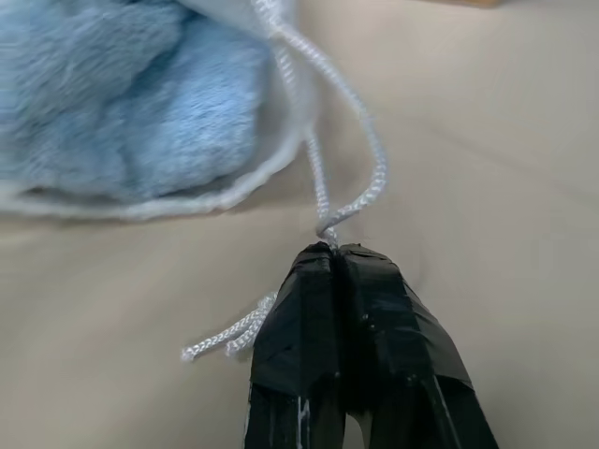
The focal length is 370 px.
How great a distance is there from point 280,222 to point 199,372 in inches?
1.96

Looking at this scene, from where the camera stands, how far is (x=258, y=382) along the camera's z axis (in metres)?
0.057

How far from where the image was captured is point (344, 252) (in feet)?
0.284

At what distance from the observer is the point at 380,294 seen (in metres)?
0.068

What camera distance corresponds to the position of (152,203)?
0.120 meters

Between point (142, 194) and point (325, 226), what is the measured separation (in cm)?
6.0

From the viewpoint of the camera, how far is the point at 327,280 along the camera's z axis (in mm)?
74

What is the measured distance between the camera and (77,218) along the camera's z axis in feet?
0.388

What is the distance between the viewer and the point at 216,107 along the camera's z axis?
113mm

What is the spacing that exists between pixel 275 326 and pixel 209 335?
43 mm

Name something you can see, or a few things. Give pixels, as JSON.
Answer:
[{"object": "drawstring cord", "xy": [356, 206]}]

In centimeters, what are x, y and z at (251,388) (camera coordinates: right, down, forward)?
(-0.7, 2.6, 5.7)

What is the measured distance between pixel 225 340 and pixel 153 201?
52 millimetres

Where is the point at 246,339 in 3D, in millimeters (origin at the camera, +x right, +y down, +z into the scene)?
(-13, 31, 100)

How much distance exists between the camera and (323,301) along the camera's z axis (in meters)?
0.068
